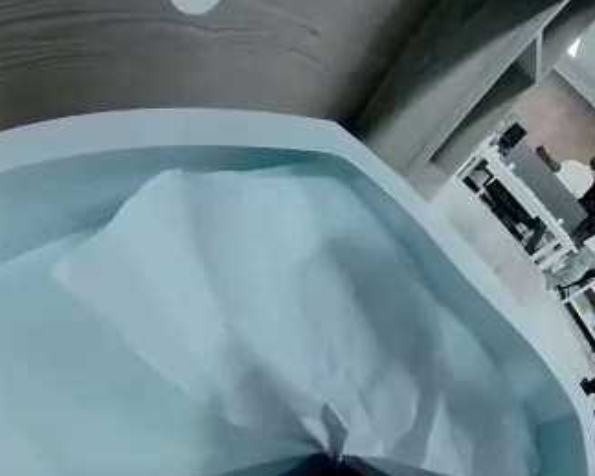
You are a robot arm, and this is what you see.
the depth at pixel (399, 162)? [m]

0.42 metres

Need to know if pixel (588, 322) is further from the camera than pixel (370, 160). Reply YES or NO.

YES

Order pixel (465, 280) and pixel (507, 129) by distance to the camera: which is closest?

pixel (465, 280)

If I drew a straight line from pixel (399, 162) to pixel (507, 129), how long would it be? [m]

2.67 metres

How far are pixel (588, 322) and pixel (465, 280) from each other? [m]

5.07 metres

